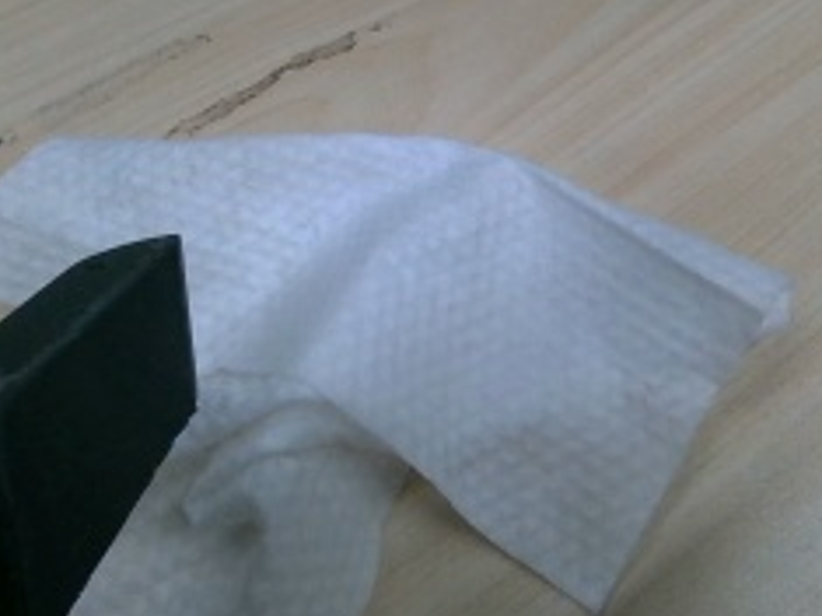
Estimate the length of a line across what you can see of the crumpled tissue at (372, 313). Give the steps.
True size: about 8.1 cm
Edge pixels: (372, 138), (372, 589)
Size in the image = 589 - 138 = 451 px
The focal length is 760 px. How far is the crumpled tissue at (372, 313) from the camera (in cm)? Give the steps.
Depth = focal length * true size / size in the image = 760 * 8.1 / 451 = 13.6 cm
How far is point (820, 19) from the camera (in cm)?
18.7
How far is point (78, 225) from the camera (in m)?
0.147
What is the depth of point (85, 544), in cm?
7.2
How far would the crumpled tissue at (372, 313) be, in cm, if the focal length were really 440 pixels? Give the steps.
Depth = focal length * true size / size in the image = 440 * 8.1 / 451 = 7.9 cm
